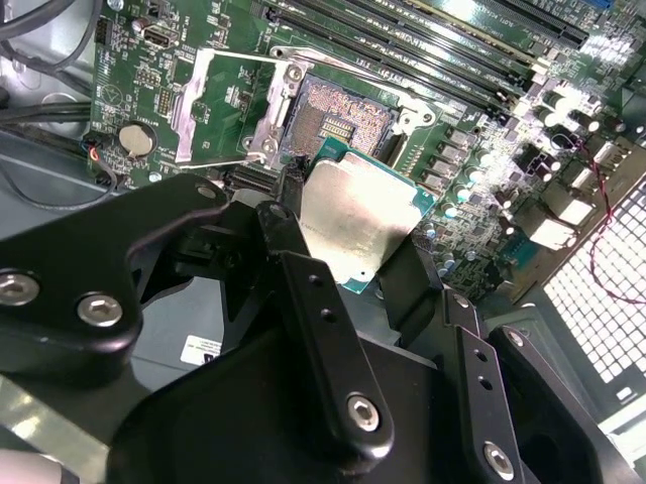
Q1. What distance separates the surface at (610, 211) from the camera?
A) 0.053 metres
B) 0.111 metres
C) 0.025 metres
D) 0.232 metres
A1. D)

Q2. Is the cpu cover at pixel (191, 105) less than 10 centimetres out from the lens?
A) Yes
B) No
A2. B)

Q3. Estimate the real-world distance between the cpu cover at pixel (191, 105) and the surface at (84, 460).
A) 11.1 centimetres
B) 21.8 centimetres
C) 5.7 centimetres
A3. B)

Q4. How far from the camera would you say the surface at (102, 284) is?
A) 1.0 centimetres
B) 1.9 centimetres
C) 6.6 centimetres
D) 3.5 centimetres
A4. C)

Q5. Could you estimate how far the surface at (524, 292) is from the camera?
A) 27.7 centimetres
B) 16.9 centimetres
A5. A)

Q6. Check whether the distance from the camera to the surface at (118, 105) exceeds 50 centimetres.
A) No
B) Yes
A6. A)

